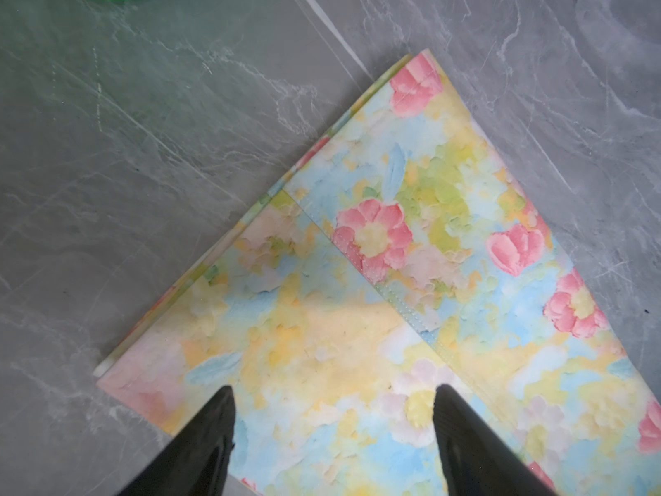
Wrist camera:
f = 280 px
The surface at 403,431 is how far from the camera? 0.170 m
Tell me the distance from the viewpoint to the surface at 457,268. 0.168 m
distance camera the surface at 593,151 0.201 m
